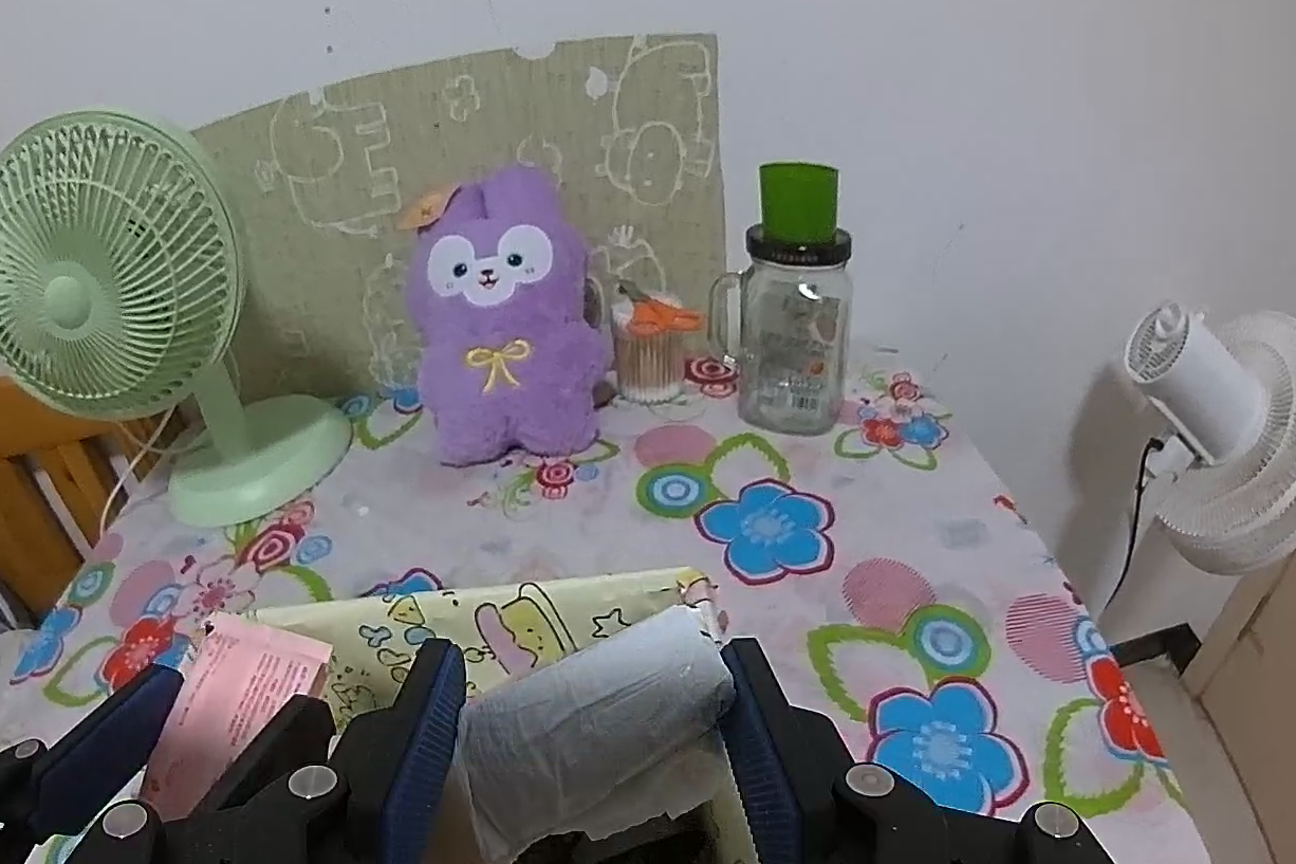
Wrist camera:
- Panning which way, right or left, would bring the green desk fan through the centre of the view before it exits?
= left
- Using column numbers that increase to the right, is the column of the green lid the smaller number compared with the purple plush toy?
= no
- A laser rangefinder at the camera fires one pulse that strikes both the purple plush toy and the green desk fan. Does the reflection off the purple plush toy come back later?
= yes
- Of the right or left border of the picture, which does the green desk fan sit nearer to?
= left
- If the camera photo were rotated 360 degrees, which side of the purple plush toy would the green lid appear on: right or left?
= right
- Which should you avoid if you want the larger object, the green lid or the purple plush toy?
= the green lid
